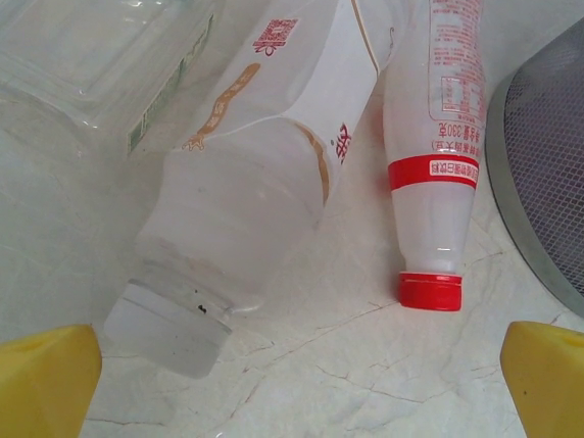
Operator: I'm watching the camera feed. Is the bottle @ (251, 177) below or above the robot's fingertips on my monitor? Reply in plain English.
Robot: In the photo, the bottle @ (251, 177) is above the robot's fingertips.
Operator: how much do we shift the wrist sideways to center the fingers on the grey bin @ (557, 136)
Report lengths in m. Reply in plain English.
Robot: Maybe 0.148 metres right.
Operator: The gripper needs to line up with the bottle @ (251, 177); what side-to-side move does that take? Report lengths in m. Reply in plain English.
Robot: Should be 0.016 metres left.
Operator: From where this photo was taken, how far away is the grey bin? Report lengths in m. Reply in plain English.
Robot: Looks like 0.225 metres.
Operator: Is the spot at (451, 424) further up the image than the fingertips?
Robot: No.
